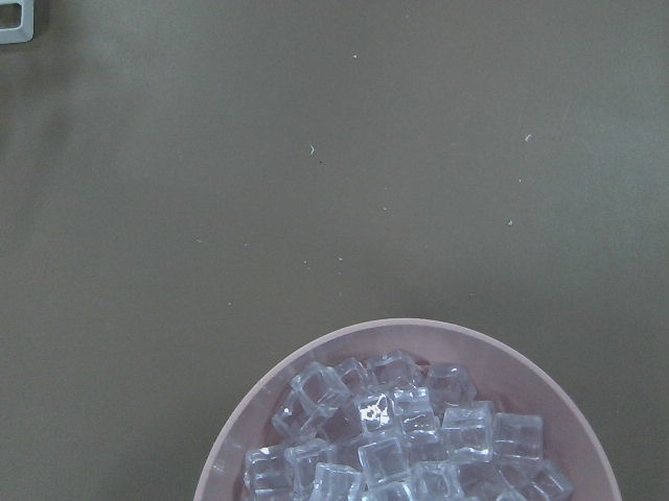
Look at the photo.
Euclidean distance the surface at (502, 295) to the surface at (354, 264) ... 10.6 cm
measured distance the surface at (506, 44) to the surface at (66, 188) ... 35.0 cm
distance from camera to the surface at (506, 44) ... 38.8 cm
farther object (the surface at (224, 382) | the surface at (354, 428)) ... The surface at (224, 382)
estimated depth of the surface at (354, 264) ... 34.0 cm
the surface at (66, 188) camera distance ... 33.8 cm
